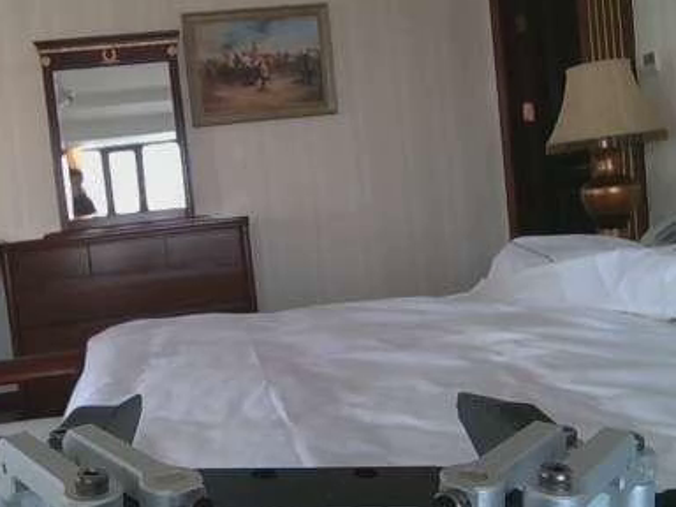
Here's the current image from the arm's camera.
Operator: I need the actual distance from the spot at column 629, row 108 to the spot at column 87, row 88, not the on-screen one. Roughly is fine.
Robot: About 2.5 meters.
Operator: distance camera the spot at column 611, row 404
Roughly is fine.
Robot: About 0.9 meters.
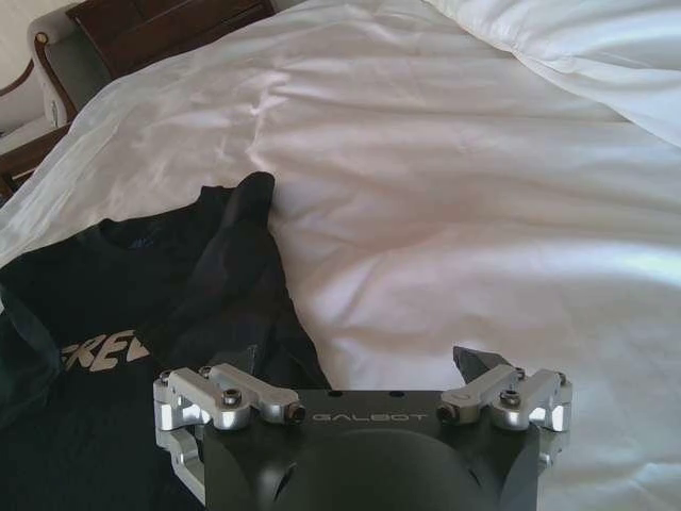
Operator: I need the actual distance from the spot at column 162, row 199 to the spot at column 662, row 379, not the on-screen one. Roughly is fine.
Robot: About 0.6 meters.
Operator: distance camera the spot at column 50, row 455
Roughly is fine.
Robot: About 0.3 meters.
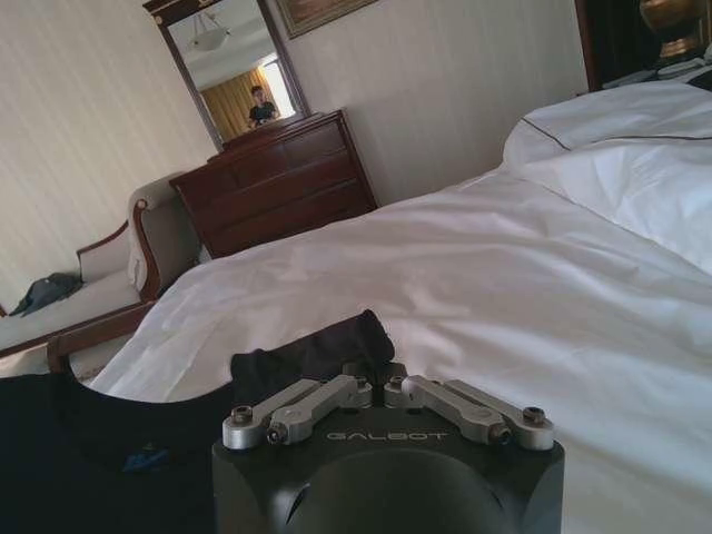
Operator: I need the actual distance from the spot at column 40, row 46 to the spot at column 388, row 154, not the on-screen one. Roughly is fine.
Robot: About 2.4 meters.
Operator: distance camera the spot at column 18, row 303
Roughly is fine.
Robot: About 3.6 meters.
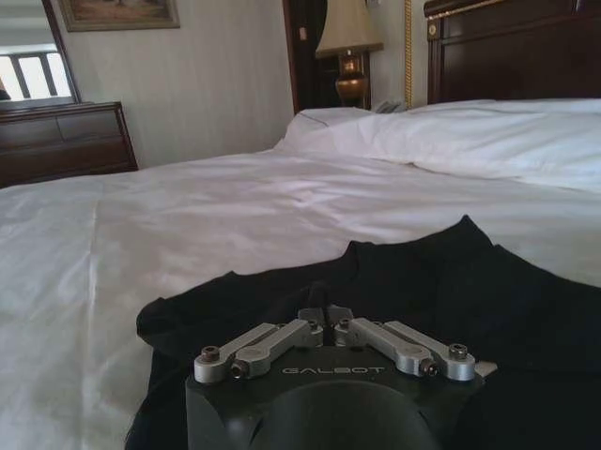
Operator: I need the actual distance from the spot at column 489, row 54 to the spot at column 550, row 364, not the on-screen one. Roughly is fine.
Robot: About 1.9 meters.
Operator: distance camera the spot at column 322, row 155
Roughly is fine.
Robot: About 1.2 meters.
